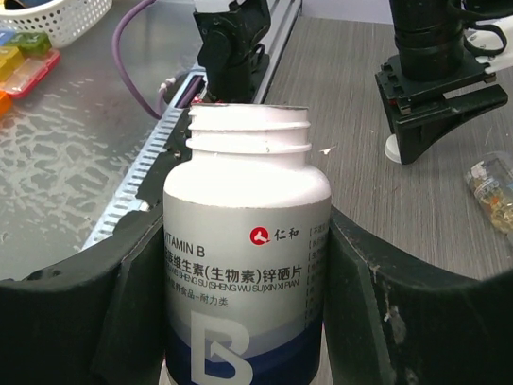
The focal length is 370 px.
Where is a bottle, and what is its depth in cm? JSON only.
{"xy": [247, 207], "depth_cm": 9.0}
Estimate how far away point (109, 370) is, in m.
0.075
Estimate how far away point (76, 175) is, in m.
0.458
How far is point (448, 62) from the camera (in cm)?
32.9
